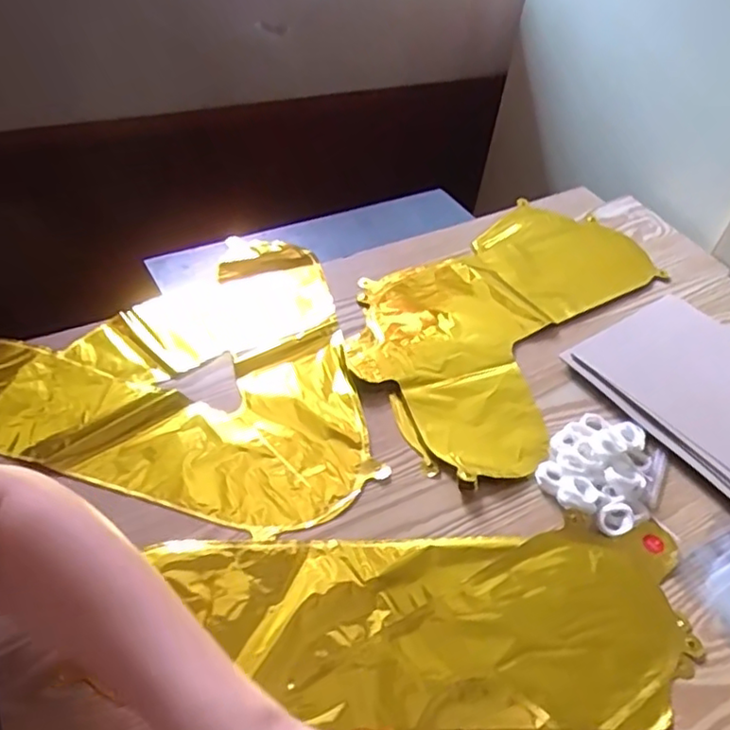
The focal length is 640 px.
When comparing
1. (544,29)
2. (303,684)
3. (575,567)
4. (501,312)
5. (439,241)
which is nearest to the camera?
(303,684)

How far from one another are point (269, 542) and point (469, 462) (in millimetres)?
173

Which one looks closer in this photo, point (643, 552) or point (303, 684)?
point (303, 684)

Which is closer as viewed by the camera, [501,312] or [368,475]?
[368,475]

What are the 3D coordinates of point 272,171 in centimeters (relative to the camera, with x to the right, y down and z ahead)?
(-14.2, -29.8, 98.4)

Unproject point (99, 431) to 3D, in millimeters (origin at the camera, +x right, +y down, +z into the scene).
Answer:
(-211, 53, 508)

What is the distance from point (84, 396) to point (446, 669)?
363 mm

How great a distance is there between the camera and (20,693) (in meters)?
0.38

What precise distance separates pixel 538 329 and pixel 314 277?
23.6 cm

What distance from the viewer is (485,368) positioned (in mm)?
603

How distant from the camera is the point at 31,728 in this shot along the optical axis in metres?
0.36

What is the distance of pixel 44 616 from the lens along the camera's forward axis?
0.34 metres

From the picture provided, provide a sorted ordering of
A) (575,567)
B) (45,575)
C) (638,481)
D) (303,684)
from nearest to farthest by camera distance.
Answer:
(45,575) → (303,684) → (575,567) → (638,481)

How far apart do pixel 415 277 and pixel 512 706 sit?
43.1cm

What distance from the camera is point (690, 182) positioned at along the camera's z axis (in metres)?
1.03

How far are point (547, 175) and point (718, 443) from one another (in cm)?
70.1

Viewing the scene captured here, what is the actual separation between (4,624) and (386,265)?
0.48 meters

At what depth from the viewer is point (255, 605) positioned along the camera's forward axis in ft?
1.41

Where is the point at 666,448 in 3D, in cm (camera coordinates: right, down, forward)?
(26.3, 7.3, 55.8)

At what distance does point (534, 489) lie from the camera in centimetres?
51.4

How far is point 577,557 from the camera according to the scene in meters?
0.47

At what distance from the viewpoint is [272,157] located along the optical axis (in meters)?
0.98

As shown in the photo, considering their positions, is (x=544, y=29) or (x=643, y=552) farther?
(x=544, y=29)
